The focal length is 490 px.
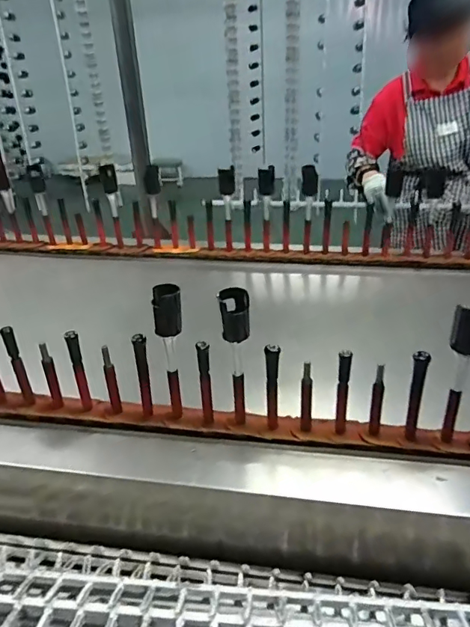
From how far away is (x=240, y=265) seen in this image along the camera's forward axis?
1367 millimetres

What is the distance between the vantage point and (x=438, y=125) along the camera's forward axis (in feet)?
5.244

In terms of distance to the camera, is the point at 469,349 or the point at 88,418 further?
the point at 88,418

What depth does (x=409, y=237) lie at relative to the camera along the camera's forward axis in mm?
1276

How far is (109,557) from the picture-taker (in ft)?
2.543

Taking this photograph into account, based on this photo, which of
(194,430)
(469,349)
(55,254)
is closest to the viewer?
(469,349)

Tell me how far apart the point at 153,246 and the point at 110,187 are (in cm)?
19.5

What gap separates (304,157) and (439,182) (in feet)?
5.333

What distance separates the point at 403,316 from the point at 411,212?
0.896 feet

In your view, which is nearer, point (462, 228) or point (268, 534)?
point (268, 534)

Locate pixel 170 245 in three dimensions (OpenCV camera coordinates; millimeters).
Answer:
(-181, -189, 1375)

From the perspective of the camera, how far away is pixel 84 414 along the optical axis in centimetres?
81.8

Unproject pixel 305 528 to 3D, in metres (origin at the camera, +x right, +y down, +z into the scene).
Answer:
(0.114, 0.347, 0.794)

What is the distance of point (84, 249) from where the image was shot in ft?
4.718

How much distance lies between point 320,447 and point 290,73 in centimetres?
232.4

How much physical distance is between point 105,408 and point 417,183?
1.333 m

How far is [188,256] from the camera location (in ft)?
4.503

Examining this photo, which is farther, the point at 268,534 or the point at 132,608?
the point at 268,534

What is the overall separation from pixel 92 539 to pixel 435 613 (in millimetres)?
515

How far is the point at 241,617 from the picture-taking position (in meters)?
0.671

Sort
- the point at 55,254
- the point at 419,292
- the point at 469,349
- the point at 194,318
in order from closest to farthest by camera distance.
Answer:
the point at 469,349
the point at 194,318
the point at 419,292
the point at 55,254

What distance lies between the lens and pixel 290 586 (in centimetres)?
73.3

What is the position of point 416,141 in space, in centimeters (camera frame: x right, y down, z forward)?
(60.4, -57.2, 163.6)
